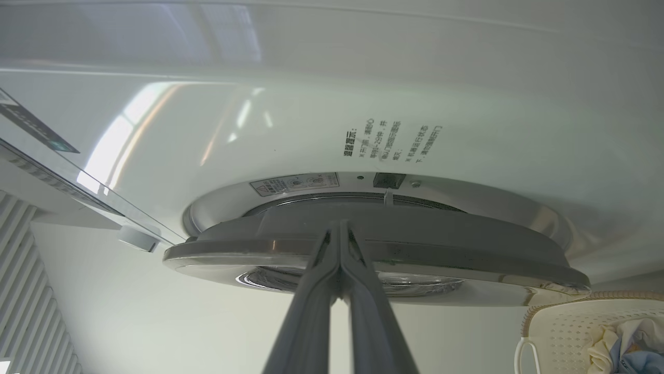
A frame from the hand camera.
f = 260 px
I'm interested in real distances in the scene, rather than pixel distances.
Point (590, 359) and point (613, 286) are 161 millimetres apart.
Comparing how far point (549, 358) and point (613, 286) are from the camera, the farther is point (549, 358).
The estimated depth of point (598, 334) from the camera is 393 millimetres.
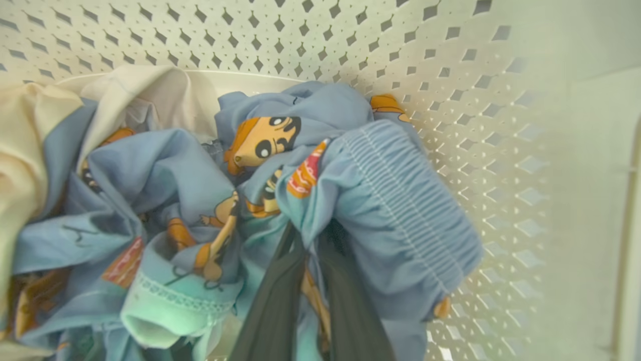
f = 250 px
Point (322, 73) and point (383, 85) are 35 millimetres apart.
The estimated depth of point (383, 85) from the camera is 138 millimetres.
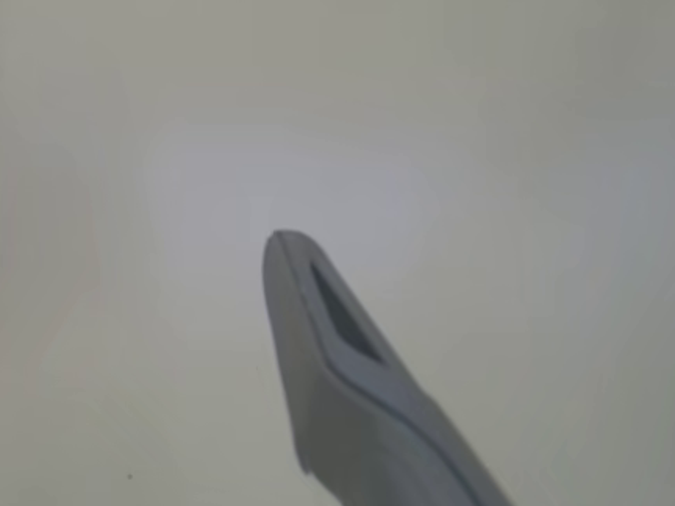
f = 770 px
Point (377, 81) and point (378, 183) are 104 millimetres apart.
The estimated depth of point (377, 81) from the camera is 600 millimetres.
